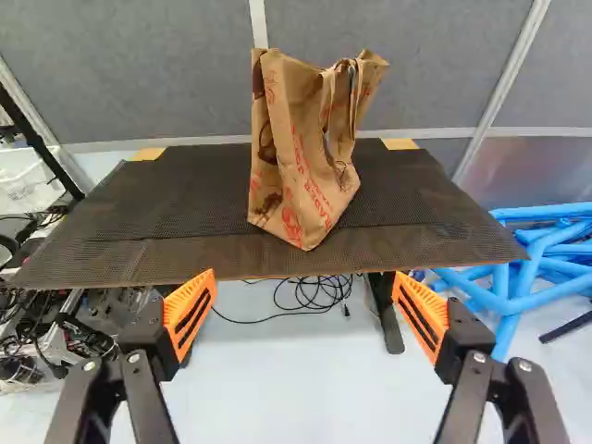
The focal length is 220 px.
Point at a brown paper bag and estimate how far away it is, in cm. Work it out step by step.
Position in the image: (307, 108)
Opposite edges: (315, 245), (319, 69)
Span in the image = sqrt((319 - 315)**2 + (245 - 69)**2) = 176 px
True span ~ 30.3 cm
Distance = focal length * true span / span in the image = 220 * 30.3 / 176 = 37.9 cm
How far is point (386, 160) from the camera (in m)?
0.788
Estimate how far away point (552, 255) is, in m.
1.141
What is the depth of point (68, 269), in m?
0.454
